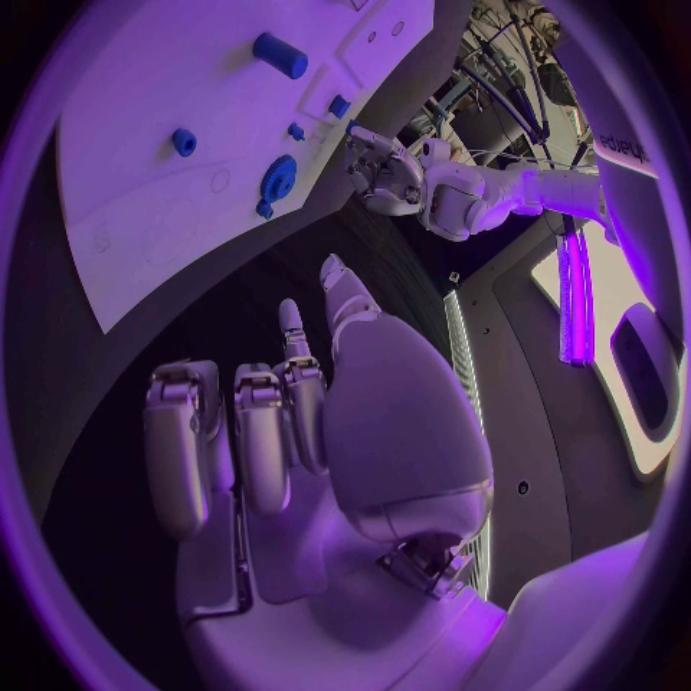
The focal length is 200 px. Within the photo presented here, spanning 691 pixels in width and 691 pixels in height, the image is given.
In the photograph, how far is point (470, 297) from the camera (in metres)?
2.106

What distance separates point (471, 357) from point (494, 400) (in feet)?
1.646

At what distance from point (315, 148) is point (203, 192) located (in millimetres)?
198

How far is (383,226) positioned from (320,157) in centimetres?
208.1

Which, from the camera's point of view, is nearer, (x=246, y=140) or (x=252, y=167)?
(x=246, y=140)

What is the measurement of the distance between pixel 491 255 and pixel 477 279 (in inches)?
16.34

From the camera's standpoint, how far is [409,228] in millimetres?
2356

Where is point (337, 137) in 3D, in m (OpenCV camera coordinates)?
(-0.004, -0.292, 0.266)

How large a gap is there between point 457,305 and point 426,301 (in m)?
0.572

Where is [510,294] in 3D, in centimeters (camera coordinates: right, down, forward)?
(179.4, -43.0, 154.8)

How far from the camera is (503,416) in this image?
1.088 m

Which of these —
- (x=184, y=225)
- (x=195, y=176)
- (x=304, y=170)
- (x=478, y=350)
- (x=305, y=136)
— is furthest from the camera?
(x=478, y=350)

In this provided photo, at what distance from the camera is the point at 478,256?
2.175 meters

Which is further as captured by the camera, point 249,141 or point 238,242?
point 238,242

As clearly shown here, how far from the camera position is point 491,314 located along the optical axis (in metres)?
1.663

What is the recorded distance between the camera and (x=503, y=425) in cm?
105.6

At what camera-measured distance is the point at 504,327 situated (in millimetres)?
1450

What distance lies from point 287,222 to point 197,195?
11.33 inches

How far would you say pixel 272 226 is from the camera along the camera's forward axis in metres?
0.351

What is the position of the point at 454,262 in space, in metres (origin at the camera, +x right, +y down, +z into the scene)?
(1.583, -0.917, 2.323)

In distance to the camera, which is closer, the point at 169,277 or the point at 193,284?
the point at 169,277

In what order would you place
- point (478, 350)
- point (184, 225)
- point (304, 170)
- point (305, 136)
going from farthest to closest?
point (478, 350), point (304, 170), point (305, 136), point (184, 225)

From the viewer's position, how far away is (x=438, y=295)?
8.086 feet
